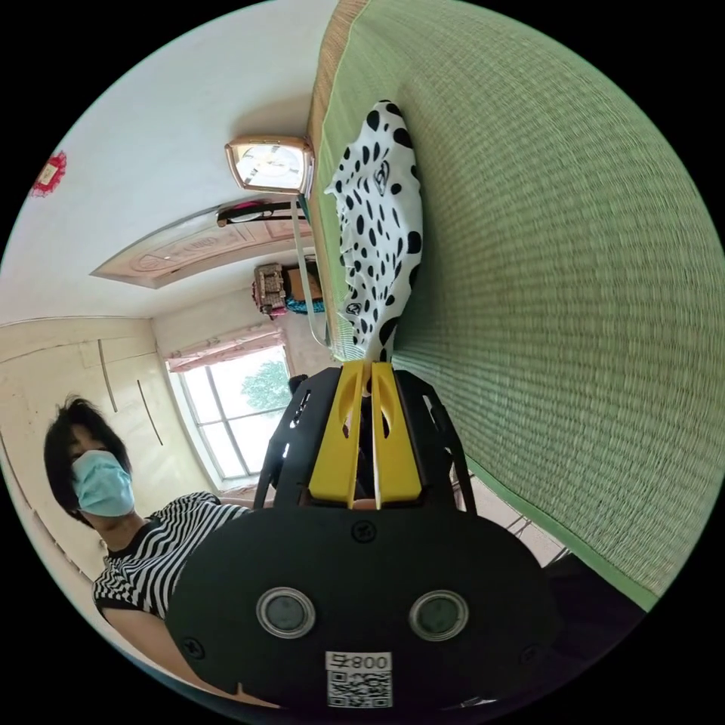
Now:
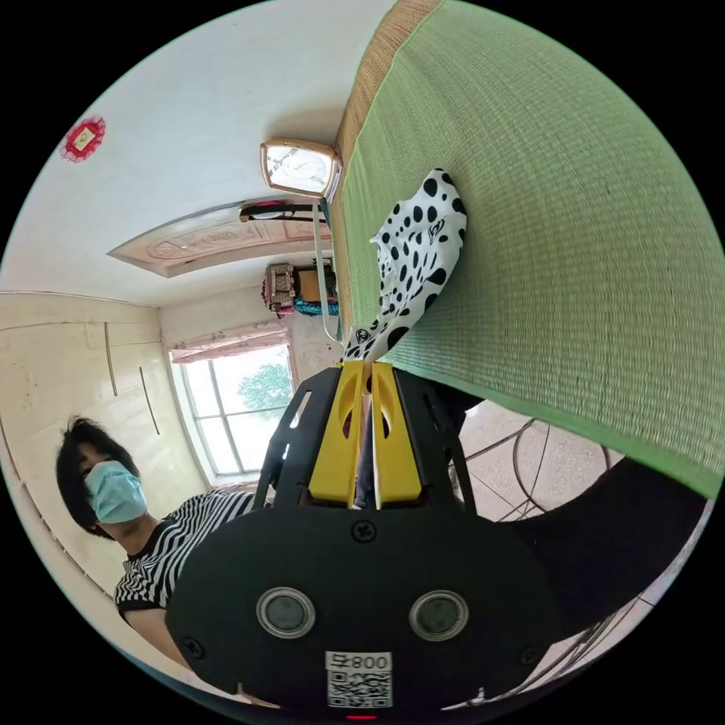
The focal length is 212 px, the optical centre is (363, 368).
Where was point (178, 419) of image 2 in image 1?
[181, 427]
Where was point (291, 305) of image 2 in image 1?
[283, 306]
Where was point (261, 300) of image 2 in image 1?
[253, 303]
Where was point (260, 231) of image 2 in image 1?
[243, 234]
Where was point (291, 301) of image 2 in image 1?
[283, 302]
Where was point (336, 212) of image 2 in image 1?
[313, 207]
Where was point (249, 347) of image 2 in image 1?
[245, 350]
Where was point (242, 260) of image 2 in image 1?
[228, 264]
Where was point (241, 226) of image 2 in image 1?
[221, 230]
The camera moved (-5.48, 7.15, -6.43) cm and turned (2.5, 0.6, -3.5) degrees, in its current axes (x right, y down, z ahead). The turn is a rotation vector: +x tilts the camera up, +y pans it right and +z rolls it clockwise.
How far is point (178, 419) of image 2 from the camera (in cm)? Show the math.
In image 1: (181, 427)
Lens distortion: too large to triangulate
Depth ≈ 266.3 cm
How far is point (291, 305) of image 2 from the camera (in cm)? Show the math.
In image 1: (283, 306)
Lens distortion: small
With the camera's turn undone = (283, 306) rotated by (-2.5, -0.6, 3.5) degrees = (285, 311)
Parallax in x = 285 - 291 = -6 px, too small to triangulate
Depth ≈ 235.4 cm
